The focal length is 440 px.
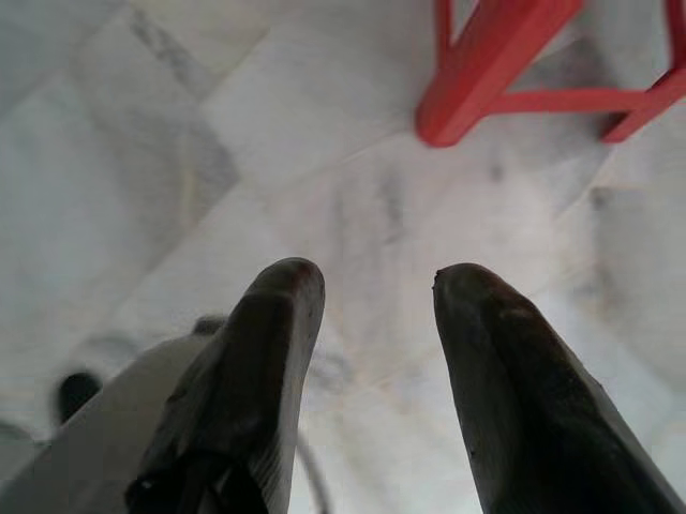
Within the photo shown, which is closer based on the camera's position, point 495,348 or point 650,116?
point 495,348

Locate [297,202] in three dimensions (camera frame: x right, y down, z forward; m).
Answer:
(-0.068, -0.078, 0.652)

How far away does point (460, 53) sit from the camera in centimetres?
49.4

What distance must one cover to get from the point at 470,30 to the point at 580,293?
1.391 ft

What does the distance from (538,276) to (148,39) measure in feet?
2.324

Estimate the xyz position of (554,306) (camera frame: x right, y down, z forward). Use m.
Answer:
(0.321, 0.078, 0.657)

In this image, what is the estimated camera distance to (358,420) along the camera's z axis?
631mm

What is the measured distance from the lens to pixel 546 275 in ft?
2.163

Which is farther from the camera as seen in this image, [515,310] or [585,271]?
[585,271]

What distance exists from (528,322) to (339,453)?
0.625 meters

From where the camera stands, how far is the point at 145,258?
0.638 meters

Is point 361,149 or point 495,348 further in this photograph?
point 361,149

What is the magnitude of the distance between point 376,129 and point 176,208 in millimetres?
325

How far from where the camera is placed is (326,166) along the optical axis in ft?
2.158

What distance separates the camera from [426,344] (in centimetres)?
64.3

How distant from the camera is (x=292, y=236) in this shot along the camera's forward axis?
0.648m

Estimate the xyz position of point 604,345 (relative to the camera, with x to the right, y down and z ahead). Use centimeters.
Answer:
(39.7, 13.7, 65.6)

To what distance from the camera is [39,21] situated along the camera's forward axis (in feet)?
2.387

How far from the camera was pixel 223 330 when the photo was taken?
0.068m

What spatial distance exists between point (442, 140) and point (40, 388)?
683 millimetres

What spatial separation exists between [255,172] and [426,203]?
26.1 centimetres
